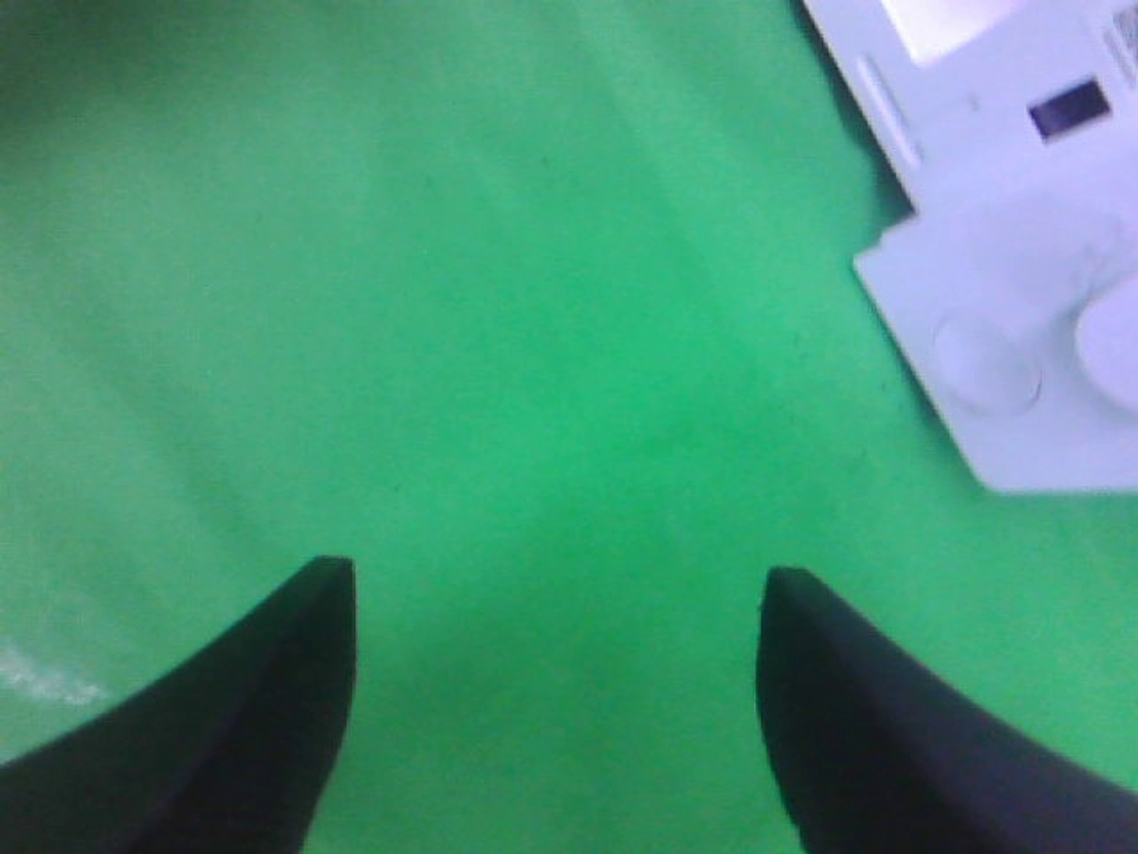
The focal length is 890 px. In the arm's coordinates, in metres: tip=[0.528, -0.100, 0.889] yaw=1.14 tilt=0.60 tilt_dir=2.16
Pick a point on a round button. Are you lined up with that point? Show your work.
Round button: pixel (985, 369)
Going straight down, the gripper lands at: (391, 571)
Error right in the picture ≈ 0.155 m
Error up in the picture ≈ 0.057 m
Picture right, in the arm's axes = (cos(yaw), sin(yaw)) = (cos(1.14), sin(1.14)) = (0.418, 0.909)
Picture up, in the arm's axes = (-sin(yaw), cos(yaw)) = (-0.909, 0.418)
Move = error right · picture right + error up · picture up = 0.155 · (0.418, 0.909) + 0.057 · (-0.909, 0.418) = (0.013, 0.165) m
New position = tip + move = (0.528, -0.100) + (0.013, 0.165) = (0.541, 0.065) m
Length of the move = √(0.013² + 0.165²) = 0.166 m
Lined up (within 0.02 m)? 0.166 ≥ 0.02, so no
